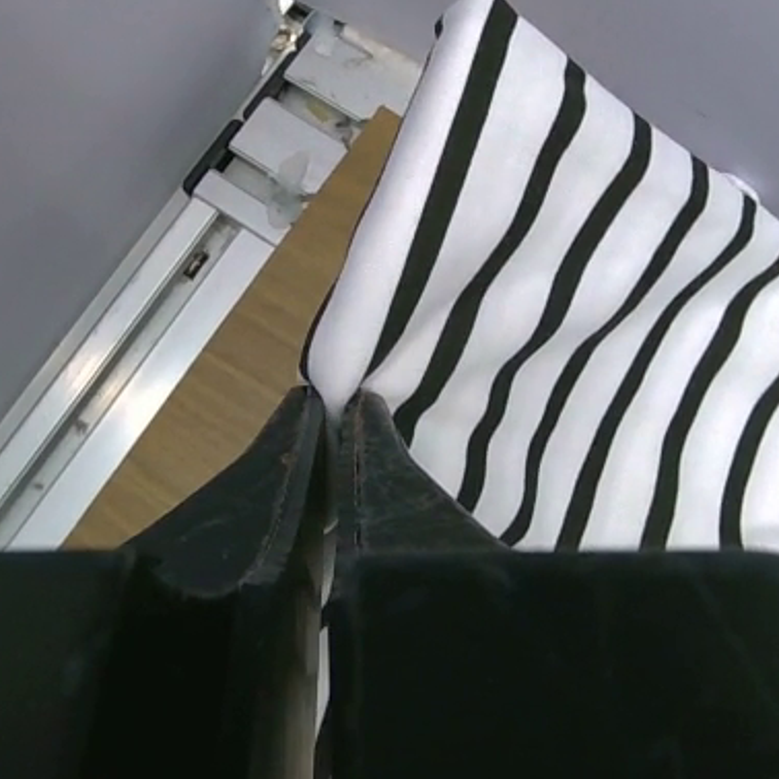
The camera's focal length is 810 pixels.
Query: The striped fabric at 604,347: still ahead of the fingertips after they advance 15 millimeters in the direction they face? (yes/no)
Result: Yes
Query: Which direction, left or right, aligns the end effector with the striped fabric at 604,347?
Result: Should be right.
